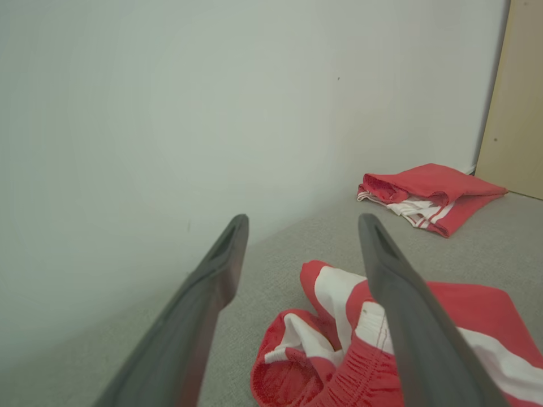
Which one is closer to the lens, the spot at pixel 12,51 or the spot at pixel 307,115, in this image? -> spot at pixel 12,51
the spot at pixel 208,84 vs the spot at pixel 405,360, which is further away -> spot at pixel 208,84
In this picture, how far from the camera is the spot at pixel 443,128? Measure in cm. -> 91.5
